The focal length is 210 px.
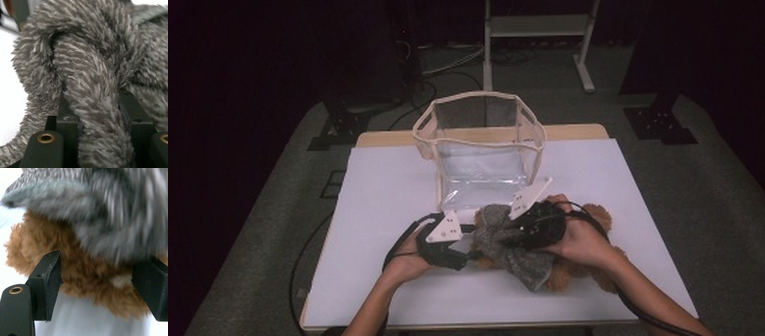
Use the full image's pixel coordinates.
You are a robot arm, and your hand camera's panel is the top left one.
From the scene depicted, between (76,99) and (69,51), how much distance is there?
0.021 meters

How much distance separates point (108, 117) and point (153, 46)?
5.0cm

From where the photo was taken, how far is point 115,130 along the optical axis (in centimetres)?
7.6

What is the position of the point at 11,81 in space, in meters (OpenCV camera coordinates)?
(-0.076, -0.002, 0.220)

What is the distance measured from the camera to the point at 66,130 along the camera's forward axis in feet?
0.247

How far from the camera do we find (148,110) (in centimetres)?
10.1

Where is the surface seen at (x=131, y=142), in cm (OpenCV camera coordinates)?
(1.7, 2.1, 7.6)

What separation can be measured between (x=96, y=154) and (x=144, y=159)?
0.017 meters

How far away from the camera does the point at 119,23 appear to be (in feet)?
0.304

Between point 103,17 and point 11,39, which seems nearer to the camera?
point 103,17

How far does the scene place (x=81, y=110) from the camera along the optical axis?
80 millimetres

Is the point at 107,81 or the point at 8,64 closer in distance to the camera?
the point at 107,81

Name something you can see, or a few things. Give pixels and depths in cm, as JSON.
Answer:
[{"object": "cloth", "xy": [161, 69], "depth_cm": 10.3}]

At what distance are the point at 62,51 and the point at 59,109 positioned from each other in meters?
0.024

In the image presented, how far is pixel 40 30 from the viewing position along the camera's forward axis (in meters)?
0.090

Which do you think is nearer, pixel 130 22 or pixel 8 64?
pixel 130 22

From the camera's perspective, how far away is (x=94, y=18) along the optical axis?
0.089 meters

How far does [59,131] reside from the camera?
7.5cm
